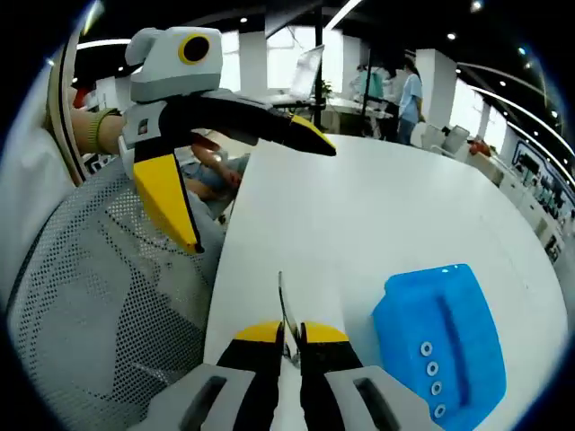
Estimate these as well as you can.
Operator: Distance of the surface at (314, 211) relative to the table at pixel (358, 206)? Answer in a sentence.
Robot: My estimate is 0.075 m.
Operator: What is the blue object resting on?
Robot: The white tabletop
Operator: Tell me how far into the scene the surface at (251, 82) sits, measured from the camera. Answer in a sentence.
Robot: Its depth is about 3.058 m.
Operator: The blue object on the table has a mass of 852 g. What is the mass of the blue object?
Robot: The blue object has a mass of 852 g.
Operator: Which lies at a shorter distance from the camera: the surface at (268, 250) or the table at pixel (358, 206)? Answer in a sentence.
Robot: That would be the surface at (268, 250).
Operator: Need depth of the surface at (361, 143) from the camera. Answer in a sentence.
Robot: It's 0.552 m away.
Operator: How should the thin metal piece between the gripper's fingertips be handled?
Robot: Keep a gentle but steady grip on it and move slowly so that it doesn't slip or poke anything.
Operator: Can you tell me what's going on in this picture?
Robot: A gripper with yellow-tipped fingers holds a thin metal piece over a white table with a blue object on it, while another yellow-and-black gripper is at the left and people stand in the background of a bright indoor workspace.
